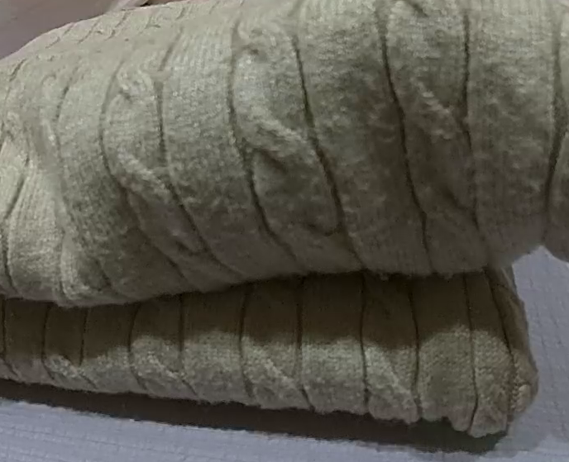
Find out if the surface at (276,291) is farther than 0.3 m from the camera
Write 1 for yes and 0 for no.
0
